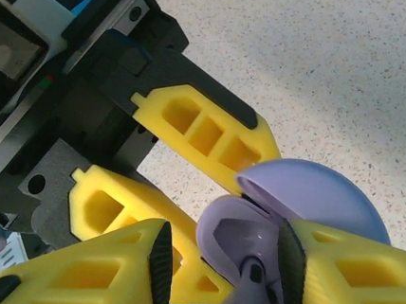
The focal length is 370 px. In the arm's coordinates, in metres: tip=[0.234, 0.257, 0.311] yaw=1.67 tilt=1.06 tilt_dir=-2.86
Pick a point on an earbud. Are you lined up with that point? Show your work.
Earbud: at (255, 288)
Spot straight below the gripper: (237, 244)
Offset right in the image ~ 0.004 m
Offset up in the image ~ -0.011 m
Image right, in the arm's axes = (cos(yaw), sin(yaw)) = (cos(1.67), sin(1.67)) = (-0.099, 0.995)
Image up, in the arm's axes = (-sin(yaw), cos(yaw)) = (-0.995, -0.099)
Move = offset right * image right + offset up * image up = 0.004 * (-0.099, 0.995) + (-0.011) * (-0.995, -0.099) = (0.011, 0.005) m
Goal = tip + move = (0.234, 0.257) + (0.011, 0.005) = (0.245, 0.262) m
Length of the move = sqrt(0.011**2 + 0.005**2) = 0.012 m
Lined up (within 0.02 m)? 0.012 < 0.02, so yes
